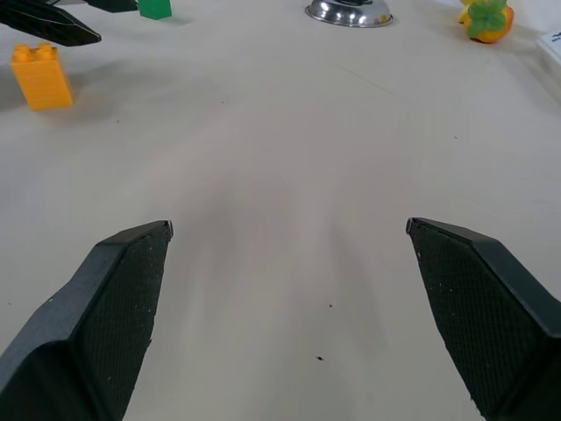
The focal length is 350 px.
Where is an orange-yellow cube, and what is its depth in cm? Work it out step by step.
Position in the image: (38, 69)
Endpoints: (19, 84), (62, 69)
Size in the image = √((62 - 19)² + (84 - 69)²) = 46 px
Actual size ≈ 3.3 cm
Depth = focal length · actual size / size in the image = 350 · 3.3 / 46 = 25.1 cm
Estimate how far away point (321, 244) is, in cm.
18.6
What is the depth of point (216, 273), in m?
0.169
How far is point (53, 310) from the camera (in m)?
0.059
